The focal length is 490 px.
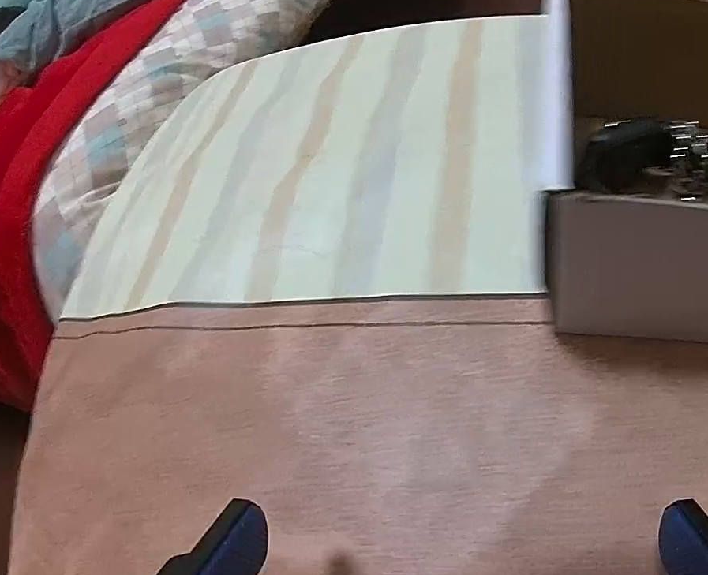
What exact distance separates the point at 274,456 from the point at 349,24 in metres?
1.393

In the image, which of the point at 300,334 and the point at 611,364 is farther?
the point at 300,334

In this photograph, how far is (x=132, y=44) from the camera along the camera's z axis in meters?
0.383

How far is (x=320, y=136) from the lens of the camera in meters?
0.252

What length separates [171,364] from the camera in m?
0.205

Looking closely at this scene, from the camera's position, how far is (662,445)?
4.71 inches

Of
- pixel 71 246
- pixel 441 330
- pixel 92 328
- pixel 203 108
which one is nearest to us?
pixel 441 330

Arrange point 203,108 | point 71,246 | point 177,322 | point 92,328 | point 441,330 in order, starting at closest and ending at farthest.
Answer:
point 441,330
point 177,322
point 92,328
point 71,246
point 203,108

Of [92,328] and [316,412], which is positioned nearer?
[316,412]

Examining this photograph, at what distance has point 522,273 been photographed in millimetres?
169

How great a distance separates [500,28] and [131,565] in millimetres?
346

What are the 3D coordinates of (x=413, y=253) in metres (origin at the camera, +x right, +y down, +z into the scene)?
(0.023, -0.013, 0.190)

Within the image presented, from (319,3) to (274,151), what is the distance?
0.360 m

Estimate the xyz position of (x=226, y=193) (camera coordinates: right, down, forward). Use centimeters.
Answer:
(-7.0, -5.1, 25.3)

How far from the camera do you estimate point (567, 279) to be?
12.3 cm

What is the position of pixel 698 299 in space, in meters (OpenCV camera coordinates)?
(0.095, 0.000, 0.111)

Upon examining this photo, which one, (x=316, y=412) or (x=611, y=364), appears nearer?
(x=611, y=364)

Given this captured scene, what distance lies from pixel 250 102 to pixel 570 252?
0.255 metres

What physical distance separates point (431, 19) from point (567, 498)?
4.346 feet

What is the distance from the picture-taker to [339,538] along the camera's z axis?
0.141 meters

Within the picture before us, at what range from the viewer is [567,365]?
0.145 metres

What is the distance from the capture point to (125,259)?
0.259 m

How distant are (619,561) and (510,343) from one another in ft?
0.264
